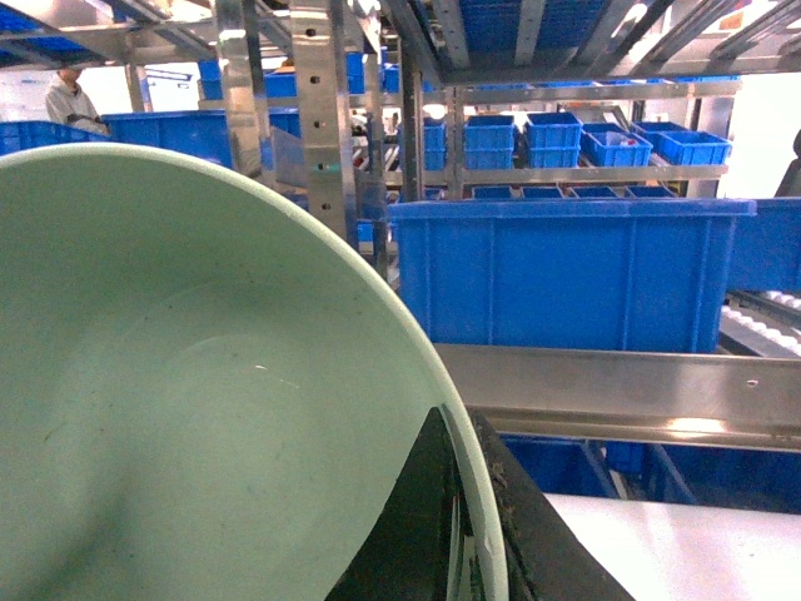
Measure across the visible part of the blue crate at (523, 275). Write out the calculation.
True span ≈ 32.4 cm
Endpoints: (401, 275), (726, 275)
Apparent span = 726 - 401 = 325 px
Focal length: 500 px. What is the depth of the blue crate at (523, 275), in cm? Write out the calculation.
Depth = focal length × true span / apparent span = 500 × 32.4 / 325 = 49.8 cm
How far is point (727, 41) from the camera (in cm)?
101.5
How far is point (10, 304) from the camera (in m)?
0.10
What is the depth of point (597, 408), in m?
0.52
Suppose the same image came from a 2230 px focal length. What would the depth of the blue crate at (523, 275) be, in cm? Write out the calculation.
Depth = focal length × true span / apparent span = 2230 × 32.4 / 325 = 222.3 cm
